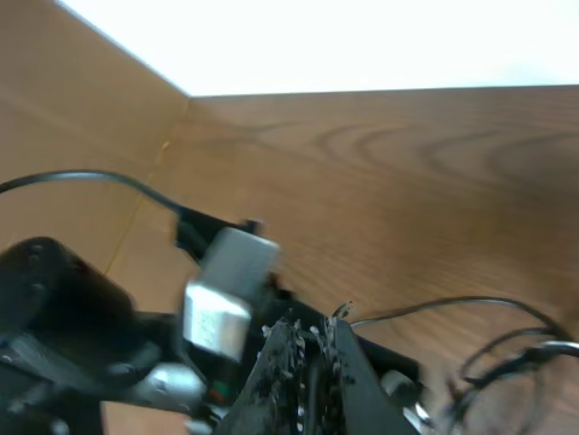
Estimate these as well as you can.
From where the picture was taken, pixel (121,222) is about 100.7 cm away.
Of pixel (151,139) and pixel (448,318), the one sitting further away is pixel (151,139).
From the lens, pixel (19,219) is about 86.3 cm away.
Pixel (151,139) lies at a distance from pixel (549,293) of about 92.4 cm.
The picture puts pixel (549,293) at a depth of 39.2 cm.
Looking through the camera, pixel (34,257) is about 20.2 cm away.
The depth of pixel (548,294) is 39.2 cm.
